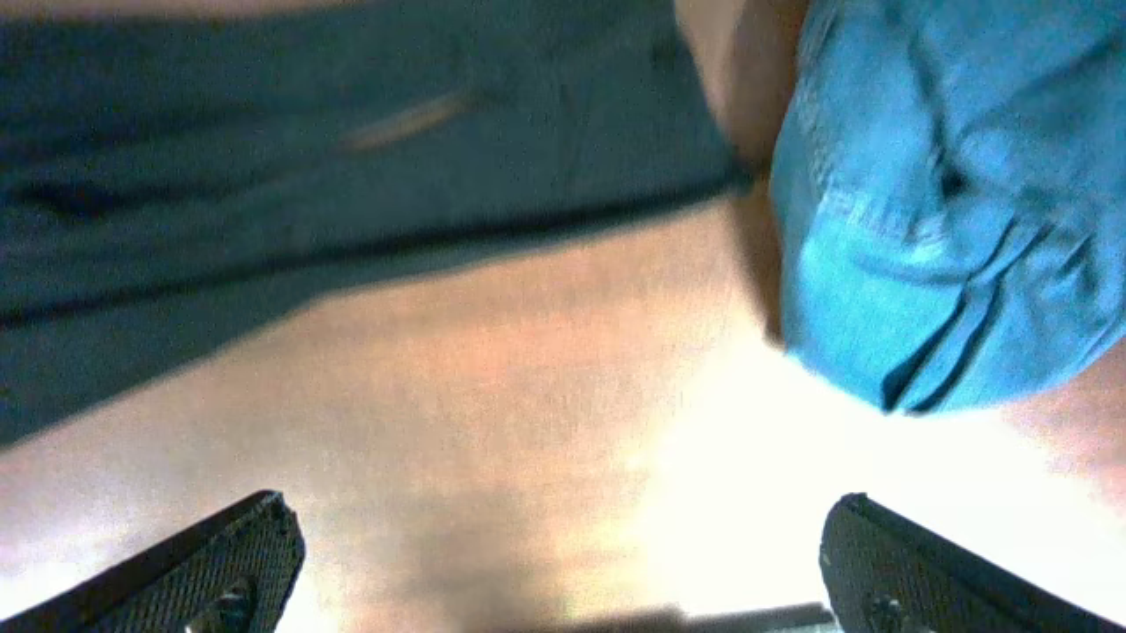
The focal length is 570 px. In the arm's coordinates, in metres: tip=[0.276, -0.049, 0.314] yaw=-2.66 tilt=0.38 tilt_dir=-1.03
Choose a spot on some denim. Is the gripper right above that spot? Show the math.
Denim: at (947, 176)
Where the gripper would land: (570, 341)
Offset right in the picture ≈ 0.239 m
Offset up in the picture ≈ 0.111 m
Picture right, in the arm's axes = (cos(yaw), sin(yaw)) = (cos(-2.66), sin(-2.66)) = (-0.886, -0.463)
Picture up, in the arm's axes = (-sin(yaw), cos(yaw)) = (0.463, -0.886)
Move = offset right × picture right + offset up × picture up = 0.239 × (-0.886, -0.463) + 0.111 × (0.463, -0.886) = (-0.160, -0.209) m
Goal = tip + move = (0.276, -0.049) + (-0.160, -0.209) = (0.116, -0.258) m
Distance to move = √((-0.160)² + (-0.209)²) = 0.263 m
Lined up (within 0.02 m)? 0.263 ≥ 0.02, so no
